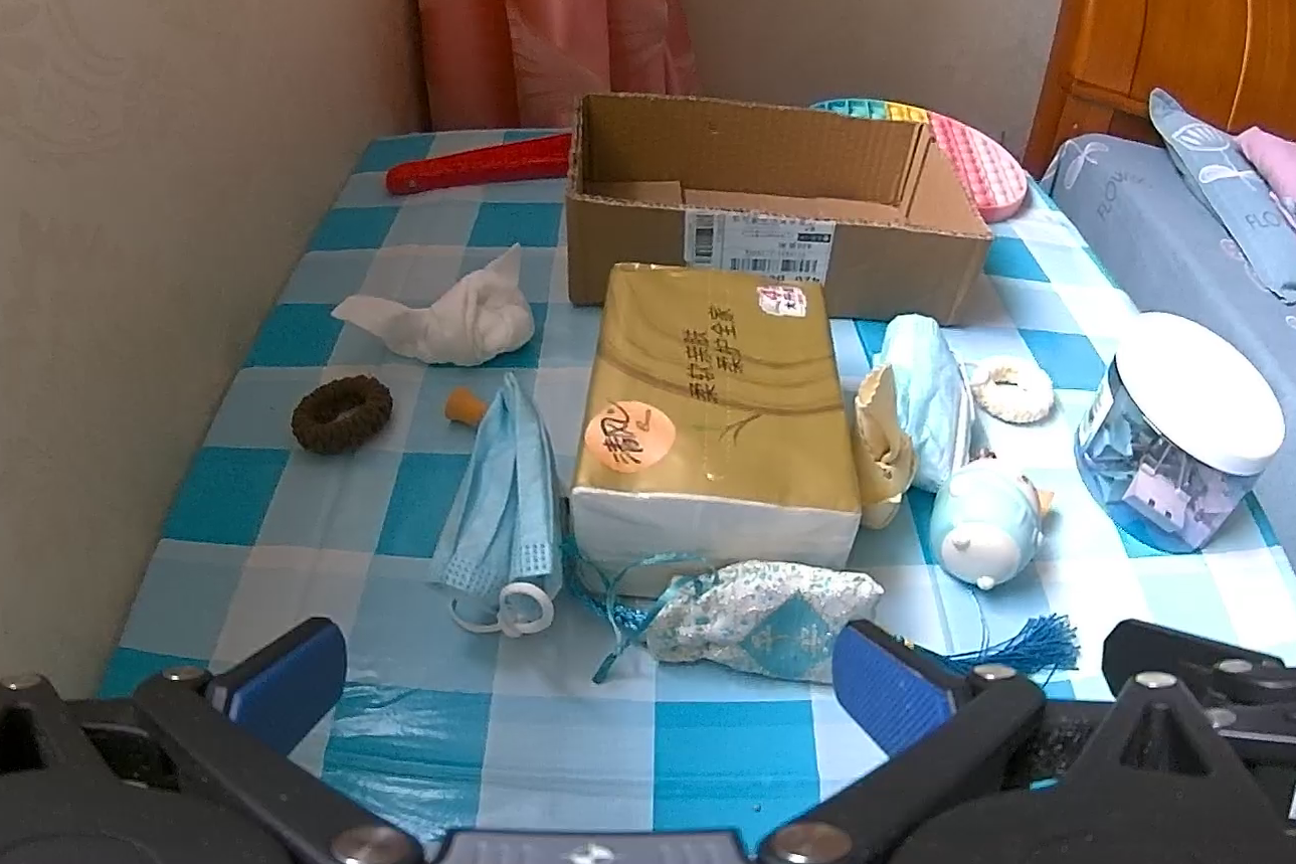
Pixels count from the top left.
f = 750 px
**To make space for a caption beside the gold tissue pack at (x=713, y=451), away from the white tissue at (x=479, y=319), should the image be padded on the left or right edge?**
Right.

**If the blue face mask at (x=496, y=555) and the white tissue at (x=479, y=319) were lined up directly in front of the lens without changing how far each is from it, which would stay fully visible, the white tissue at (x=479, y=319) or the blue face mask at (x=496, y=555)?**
The blue face mask.

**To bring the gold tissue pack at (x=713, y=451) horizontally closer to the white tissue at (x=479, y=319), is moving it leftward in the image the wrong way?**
No.

